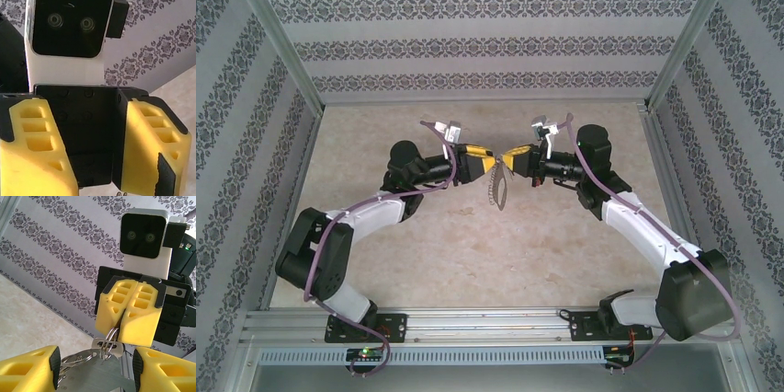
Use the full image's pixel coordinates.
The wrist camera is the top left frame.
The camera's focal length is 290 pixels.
From the viewpoint of this photo, pixel x=149, y=148 is 14.2 cm away.
As for pixel x=40, y=129 and pixel x=27, y=193, the farther away is pixel x=40, y=129.
The distance from pixel x=40, y=129 to pixel x=149, y=148 is 5.4 cm.
Looking at pixel x=178, y=105 and pixel x=49, y=42, the camera sits closer to pixel x=49, y=42.
The camera is separated from pixel x=151, y=133 by 14.2 cm.
Looking through the camera, pixel x=141, y=19 is about 75.9 cm away.
